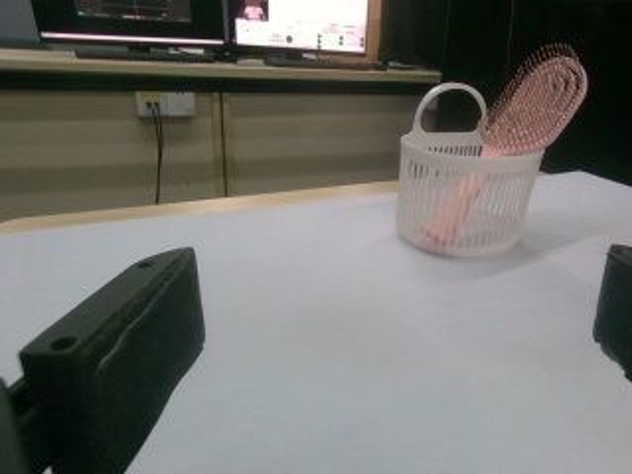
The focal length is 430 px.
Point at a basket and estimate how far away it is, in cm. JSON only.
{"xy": [465, 192], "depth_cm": 35.2}
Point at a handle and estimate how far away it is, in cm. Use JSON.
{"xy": [447, 85], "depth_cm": 39.6}
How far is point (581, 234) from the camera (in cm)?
45.9
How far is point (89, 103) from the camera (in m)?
1.23
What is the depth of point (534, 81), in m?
0.40
